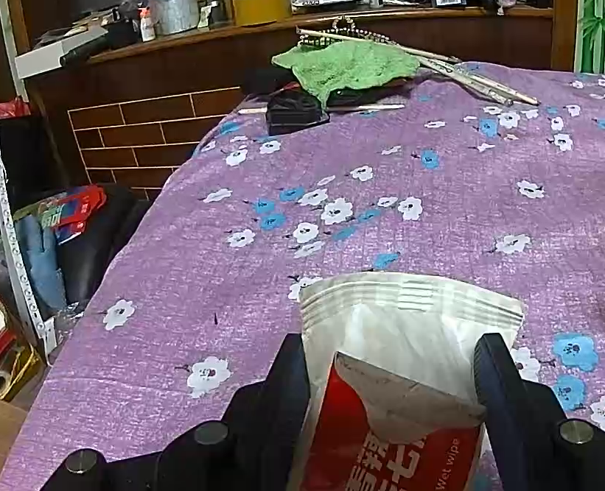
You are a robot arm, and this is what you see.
1. From this vantage point, how far off is the purple flowered table at x=457, y=196, in centimeters?
31.6
2. Is distance camera to the spot at pixel x=68, y=83 smaller than 69 cm?
No.
